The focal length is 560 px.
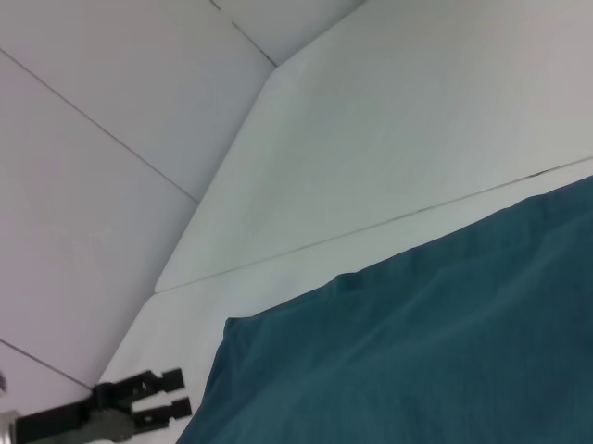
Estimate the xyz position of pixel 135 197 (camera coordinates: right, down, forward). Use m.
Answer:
(-0.297, -0.049, 1.006)

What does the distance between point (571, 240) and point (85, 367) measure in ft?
2.540

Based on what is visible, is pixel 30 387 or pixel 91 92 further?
pixel 91 92

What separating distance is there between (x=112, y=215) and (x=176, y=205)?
12.2 centimetres

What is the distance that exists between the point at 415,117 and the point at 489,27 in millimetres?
131

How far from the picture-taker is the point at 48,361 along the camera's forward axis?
0.872m

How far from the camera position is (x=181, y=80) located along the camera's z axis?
1.096 m

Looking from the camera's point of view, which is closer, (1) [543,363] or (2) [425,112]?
(1) [543,363]

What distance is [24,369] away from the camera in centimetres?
85.1

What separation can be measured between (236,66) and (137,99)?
24.4 centimetres

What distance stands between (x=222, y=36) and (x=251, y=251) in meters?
0.598

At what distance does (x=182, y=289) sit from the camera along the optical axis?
85.9 cm

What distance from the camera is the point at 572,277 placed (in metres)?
0.356

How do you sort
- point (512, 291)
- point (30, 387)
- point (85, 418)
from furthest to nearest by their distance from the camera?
point (30, 387) → point (85, 418) → point (512, 291)

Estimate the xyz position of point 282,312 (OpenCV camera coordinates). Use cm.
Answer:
(-2.1, 9.2, 58.8)

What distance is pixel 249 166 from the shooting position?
3.228ft

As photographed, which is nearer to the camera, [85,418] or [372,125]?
[85,418]

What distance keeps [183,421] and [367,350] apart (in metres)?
0.257

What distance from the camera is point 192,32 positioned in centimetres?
112.1

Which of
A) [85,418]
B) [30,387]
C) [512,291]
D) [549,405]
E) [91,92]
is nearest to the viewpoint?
[549,405]

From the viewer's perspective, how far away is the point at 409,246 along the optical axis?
50.3 cm

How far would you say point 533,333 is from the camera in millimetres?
352

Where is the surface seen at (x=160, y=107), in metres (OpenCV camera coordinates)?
(-0.266, -0.221, 1.062)
